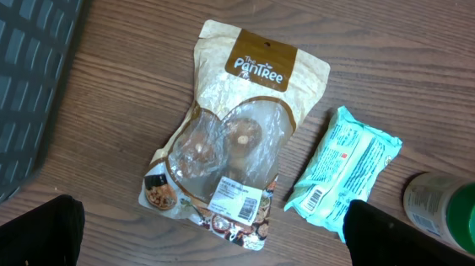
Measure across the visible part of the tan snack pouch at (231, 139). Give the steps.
True size ≈ 21.7 cm
Edge pixels: (198, 224), (270, 40)
Size in pixels = √((270 − 198)² + (224 − 40)²) = 198 px
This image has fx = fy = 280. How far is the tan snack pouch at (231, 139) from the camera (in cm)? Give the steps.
Distance from the camera = focal length × true size / size in pixels = 280 × 21.7 / 198 = 30.7 cm
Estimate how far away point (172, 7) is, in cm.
32.7
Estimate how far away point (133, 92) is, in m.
0.321
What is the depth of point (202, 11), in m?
0.326
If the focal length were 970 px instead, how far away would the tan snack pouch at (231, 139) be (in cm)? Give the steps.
Distance from the camera = focal length × true size / size in pixels = 970 × 21.7 / 198 = 106.3 cm
